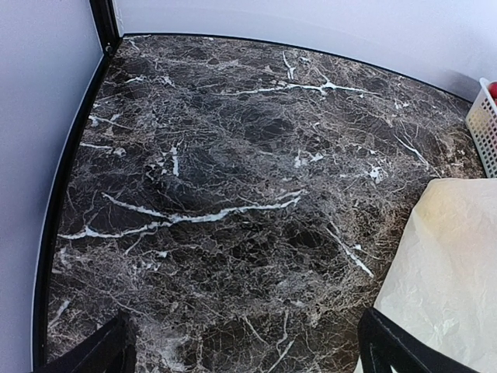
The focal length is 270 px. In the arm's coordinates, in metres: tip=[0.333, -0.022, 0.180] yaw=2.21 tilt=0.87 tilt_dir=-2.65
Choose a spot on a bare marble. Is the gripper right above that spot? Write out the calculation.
Bare marble: pixel (249, 178)
Where the gripper would land: (218, 314)
Gap right in the picture ≈ 0.033 m
Gap up in the picture ≈ 0.150 m
Picture right, in the arm's axes = (cos(yaw), sin(yaw)) = (cos(2.21), sin(2.21)) = (-0.597, 0.803)
Picture up, in the arm's axes = (-sin(yaw), cos(yaw)) = (-0.803, -0.597)
Move = gap right · picture right + gap up · picture up = 0.033 · (-0.597, 0.803) + 0.150 · (-0.803, -0.597) = (-0.140, -0.063) m
New position = tip + move = (0.333, -0.022) + (-0.140, -0.063) = (0.193, -0.085) m
Distance to move = √((-0.140)² + (-0.063)²) = 0.154 m
Lined up (within 0.02 m)? 0.154 ≥ 0.02, so no
